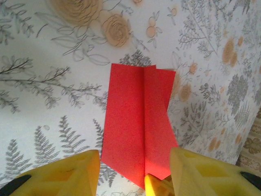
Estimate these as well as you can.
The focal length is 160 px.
Tell the distance of the fingers tips to the sheet @ (134, 122).
0.092 m
